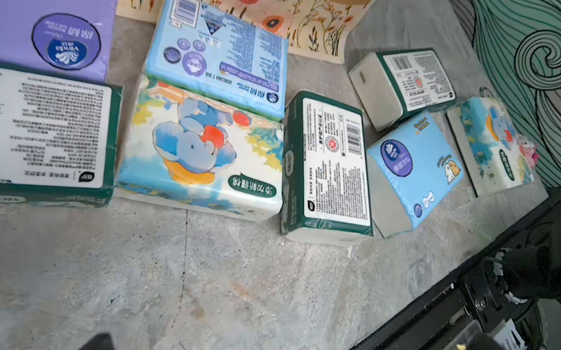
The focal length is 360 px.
<question>Now determine: the spot at (517,347) or the spot at (241,291), which is farther from the camera?</question>
<answer>The spot at (517,347).</answer>
<question>Figure out the depth difference between the green-white pack at (401,84) and the closer spot at (97,100)</question>
<answer>Approx. 18.1 centimeters.</answer>
<question>Range to the spot at (211,260)?</question>
<answer>Approx. 34.4 centimeters.</answer>
<question>How far does the spot at (68,337) lie from the point of view of this shot?</question>
<answer>Approx. 28.0 centimeters.</answer>
<question>What's the distance to the spot at (418,208) from the camera position?</question>
<answer>Approx. 41.2 centimeters.</answer>
